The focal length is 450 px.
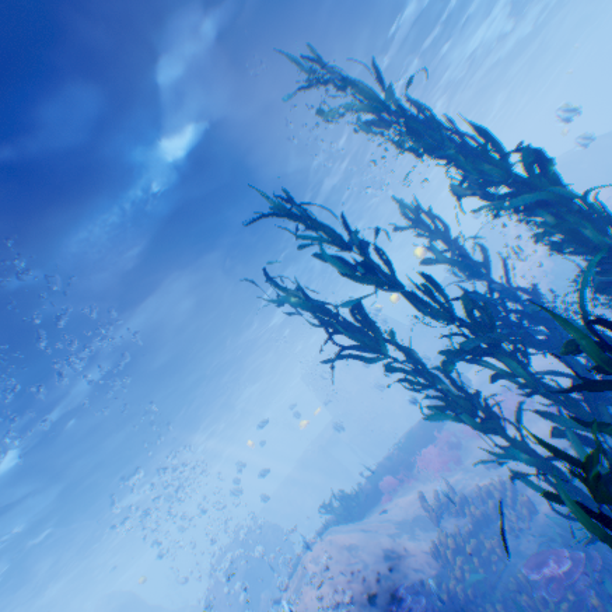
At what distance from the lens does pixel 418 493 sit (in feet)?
50.1

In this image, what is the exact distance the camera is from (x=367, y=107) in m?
6.19

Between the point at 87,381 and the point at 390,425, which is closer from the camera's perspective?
the point at 87,381

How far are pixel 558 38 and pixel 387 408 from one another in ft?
116

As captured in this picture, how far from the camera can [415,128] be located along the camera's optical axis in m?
6.08

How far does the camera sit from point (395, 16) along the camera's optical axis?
1589 cm

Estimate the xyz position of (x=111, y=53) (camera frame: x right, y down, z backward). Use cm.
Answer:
(-345, -437, -791)

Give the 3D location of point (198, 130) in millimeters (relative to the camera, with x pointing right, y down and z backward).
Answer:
(-2701, -4225, -11120)

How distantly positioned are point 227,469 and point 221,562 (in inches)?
1642

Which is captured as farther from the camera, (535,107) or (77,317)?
(535,107)

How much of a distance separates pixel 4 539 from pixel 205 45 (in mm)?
19834

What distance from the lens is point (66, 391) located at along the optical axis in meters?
13.5

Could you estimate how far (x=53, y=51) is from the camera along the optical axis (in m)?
7.02

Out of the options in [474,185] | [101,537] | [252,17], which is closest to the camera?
[474,185]

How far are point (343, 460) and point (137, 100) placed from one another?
40.9m

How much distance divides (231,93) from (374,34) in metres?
6.69

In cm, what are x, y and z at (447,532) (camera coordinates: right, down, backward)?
(386, 634, -1244)

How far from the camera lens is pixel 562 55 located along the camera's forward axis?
5266 centimetres

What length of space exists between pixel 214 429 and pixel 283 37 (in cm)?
3126

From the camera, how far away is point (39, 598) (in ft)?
89.3

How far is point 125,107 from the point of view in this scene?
8.84 m

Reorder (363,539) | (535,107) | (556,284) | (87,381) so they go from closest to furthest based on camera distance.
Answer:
1. (363,539)
2. (87,381)
3. (556,284)
4. (535,107)

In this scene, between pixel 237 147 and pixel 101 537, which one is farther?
pixel 101 537
